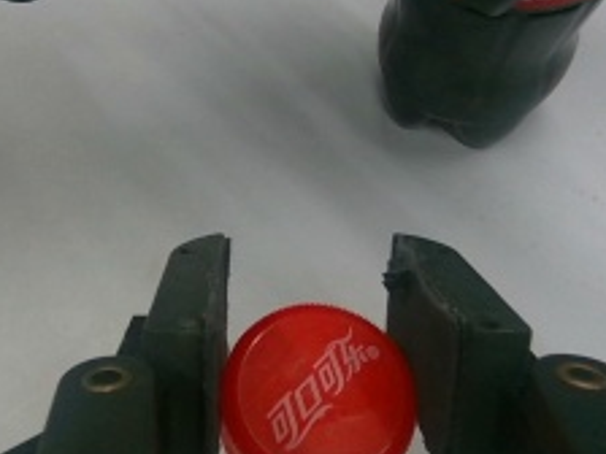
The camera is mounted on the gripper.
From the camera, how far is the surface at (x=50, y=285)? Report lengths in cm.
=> 18.8 cm
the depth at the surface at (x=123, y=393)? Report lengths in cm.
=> 6.5 cm
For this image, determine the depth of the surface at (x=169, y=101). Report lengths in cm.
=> 22.3 cm
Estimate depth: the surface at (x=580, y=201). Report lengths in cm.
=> 20.3 cm
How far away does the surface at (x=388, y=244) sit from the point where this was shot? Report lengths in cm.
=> 19.5 cm
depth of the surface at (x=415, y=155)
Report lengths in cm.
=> 21.1 cm
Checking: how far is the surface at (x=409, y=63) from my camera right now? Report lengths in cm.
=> 18.8 cm
